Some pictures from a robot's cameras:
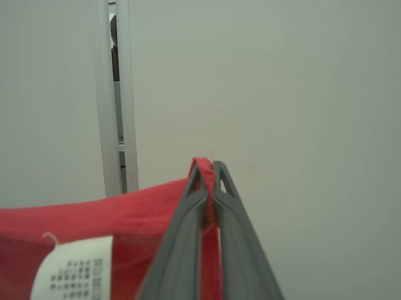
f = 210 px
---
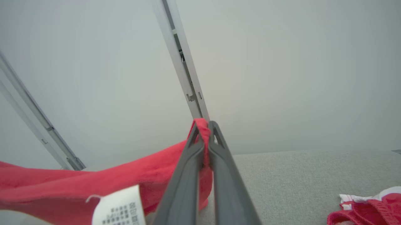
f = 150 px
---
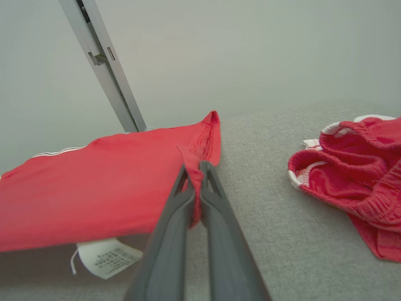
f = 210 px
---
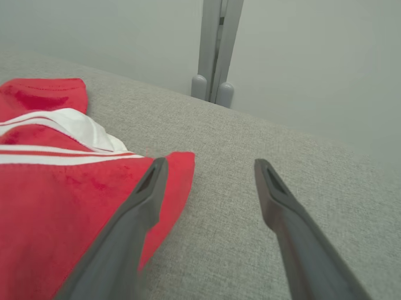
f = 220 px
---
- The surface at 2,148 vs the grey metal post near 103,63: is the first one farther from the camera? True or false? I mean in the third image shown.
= true
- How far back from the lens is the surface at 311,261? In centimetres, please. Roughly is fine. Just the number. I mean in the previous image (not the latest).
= 17
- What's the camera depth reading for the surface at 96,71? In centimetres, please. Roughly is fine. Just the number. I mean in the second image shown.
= 75
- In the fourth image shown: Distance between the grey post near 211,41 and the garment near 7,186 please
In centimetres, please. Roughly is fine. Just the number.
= 48
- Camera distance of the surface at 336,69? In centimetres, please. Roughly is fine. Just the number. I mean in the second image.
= 51
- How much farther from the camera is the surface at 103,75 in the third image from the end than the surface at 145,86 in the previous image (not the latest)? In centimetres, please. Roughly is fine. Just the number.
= 14
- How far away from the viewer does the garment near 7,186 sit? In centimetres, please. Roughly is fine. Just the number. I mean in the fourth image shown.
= 10
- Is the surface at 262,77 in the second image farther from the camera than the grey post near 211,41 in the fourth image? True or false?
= true
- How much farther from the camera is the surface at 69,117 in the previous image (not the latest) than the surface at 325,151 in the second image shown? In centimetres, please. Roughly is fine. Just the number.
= 25
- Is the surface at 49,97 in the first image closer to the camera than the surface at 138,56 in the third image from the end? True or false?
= true
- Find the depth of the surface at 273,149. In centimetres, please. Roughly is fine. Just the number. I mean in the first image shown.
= 48
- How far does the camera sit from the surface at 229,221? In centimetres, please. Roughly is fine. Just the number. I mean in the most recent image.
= 17
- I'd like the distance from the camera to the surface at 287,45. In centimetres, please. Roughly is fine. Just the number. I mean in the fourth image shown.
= 44
